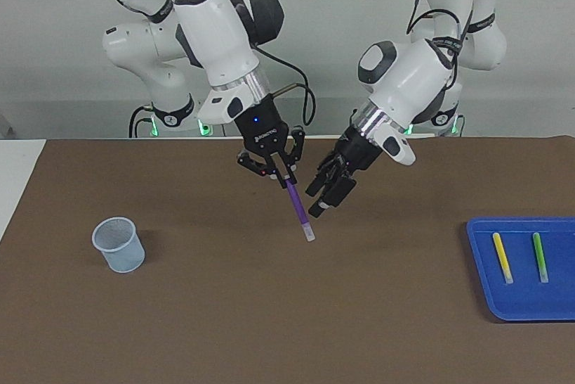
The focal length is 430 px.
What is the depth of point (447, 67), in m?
0.686
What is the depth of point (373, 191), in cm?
113.7
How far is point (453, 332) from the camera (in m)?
0.918
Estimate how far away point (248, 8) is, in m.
0.693
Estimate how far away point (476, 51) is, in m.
1.109
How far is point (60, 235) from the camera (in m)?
1.041
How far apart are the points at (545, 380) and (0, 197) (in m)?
1.337
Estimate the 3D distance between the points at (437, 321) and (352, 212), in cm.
33.6
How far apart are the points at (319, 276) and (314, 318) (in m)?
0.106
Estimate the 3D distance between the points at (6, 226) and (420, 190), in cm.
103.9
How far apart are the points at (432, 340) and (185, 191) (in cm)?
70.4
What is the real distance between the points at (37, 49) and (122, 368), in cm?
141.2
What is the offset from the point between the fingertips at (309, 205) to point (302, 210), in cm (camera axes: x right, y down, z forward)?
-1.5, 1.1, -0.4
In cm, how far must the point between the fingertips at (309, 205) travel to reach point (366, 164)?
13.6
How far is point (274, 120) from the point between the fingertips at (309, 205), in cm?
18.0
